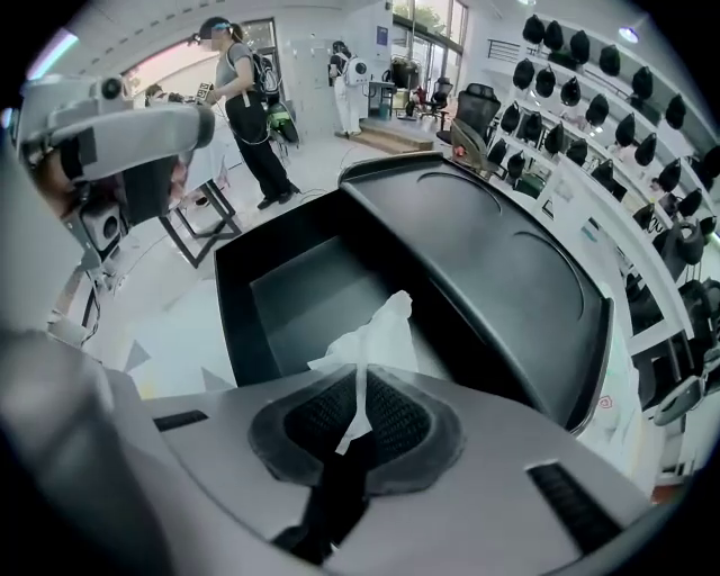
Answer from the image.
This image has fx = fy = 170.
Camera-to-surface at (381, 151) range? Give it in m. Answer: 2.13 m
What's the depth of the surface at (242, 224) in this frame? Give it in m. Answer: 1.31 m
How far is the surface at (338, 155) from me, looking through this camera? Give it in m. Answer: 2.08 m
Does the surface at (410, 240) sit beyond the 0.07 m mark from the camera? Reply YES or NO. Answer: YES
